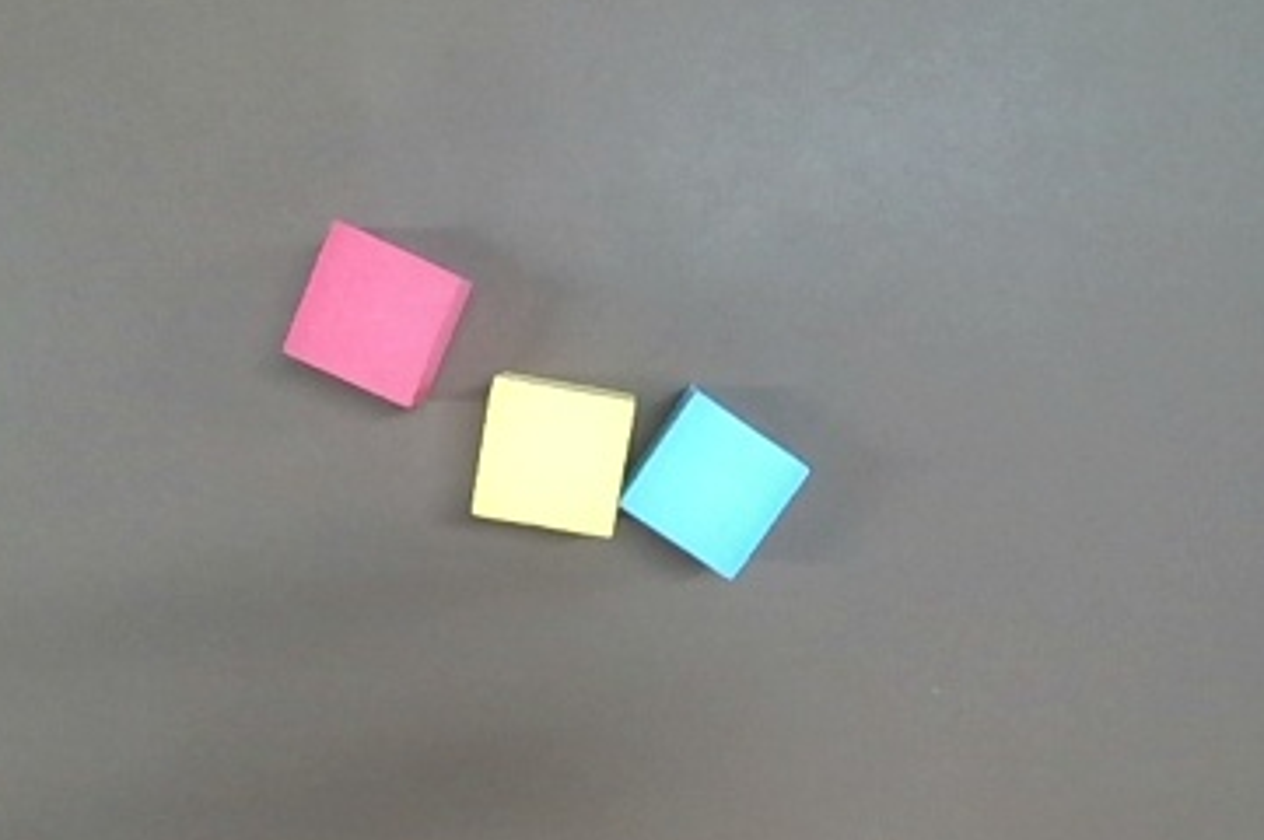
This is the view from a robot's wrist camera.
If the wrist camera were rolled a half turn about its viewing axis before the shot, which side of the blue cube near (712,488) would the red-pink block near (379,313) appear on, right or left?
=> right
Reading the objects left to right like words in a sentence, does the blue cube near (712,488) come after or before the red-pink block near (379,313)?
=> after
